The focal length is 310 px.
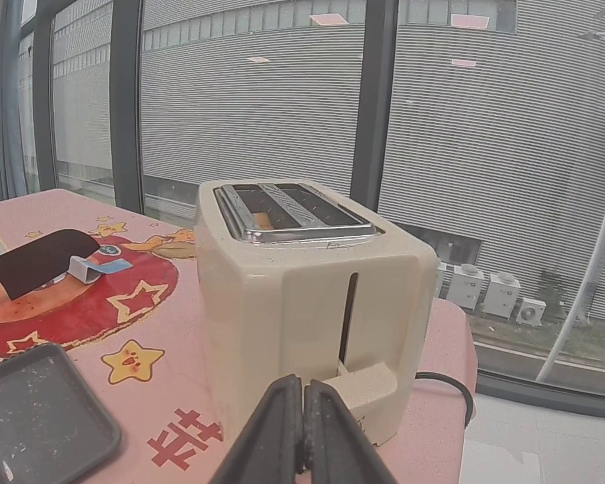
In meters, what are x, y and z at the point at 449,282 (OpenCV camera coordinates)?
(0.571, 0.160, 1.119)

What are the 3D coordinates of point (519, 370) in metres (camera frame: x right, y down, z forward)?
(0.948, 0.578, 1.122)

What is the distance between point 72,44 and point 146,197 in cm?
152.5

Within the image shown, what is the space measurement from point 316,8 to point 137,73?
117.5cm

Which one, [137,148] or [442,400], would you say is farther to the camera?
[137,148]

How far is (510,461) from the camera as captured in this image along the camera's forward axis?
0.847 metres

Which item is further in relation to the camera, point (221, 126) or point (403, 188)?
point (221, 126)

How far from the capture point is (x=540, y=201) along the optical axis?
88.3 cm

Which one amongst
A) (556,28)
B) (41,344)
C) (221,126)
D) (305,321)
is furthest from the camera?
(221,126)

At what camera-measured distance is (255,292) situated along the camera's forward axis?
0.132 m

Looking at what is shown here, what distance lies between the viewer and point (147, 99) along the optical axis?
159.7cm

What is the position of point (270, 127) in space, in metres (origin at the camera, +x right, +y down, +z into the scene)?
(-0.139, -0.500, 1.282)

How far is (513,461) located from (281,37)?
6.221ft

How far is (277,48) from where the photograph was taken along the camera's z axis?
45.21 inches

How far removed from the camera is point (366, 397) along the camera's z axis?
0.496ft

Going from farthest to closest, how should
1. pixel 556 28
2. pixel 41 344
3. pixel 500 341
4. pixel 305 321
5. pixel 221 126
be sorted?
pixel 221 126 > pixel 500 341 > pixel 556 28 > pixel 41 344 > pixel 305 321

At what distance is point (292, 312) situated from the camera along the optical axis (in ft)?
0.457

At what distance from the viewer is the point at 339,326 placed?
15.5cm

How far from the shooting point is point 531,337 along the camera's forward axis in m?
1.045

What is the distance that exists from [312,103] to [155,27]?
3.763 ft

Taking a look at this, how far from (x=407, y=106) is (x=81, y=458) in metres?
1.166

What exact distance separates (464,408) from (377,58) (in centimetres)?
101.2

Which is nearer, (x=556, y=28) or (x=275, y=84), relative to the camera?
(x=556, y=28)
